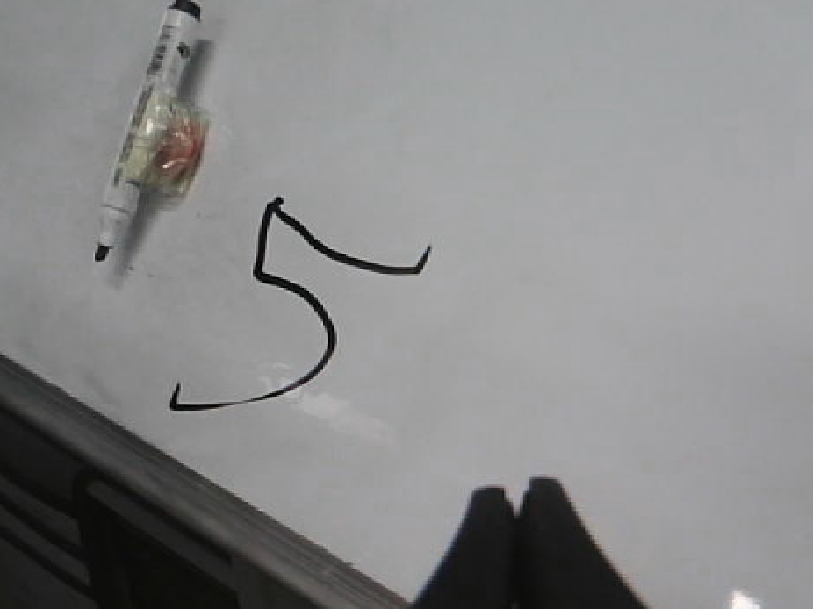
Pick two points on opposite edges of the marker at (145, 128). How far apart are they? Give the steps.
Real size ≈ 13.3 cm
Edges: (102, 258), (189, 0)
Size in pixels = √((189 - 102)² + (258 - 0)²) = 272 px
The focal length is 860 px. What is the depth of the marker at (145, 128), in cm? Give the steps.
Depth = focal length · real size / size in pixels = 860 · 13.3 / 272 = 42.1 cm
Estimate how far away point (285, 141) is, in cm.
40.8
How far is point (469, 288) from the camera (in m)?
0.354
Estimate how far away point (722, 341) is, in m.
0.312
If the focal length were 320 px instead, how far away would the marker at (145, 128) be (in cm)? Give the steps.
Depth = focal length · real size / size in pixels = 320 · 13.3 / 272 = 15.6 cm
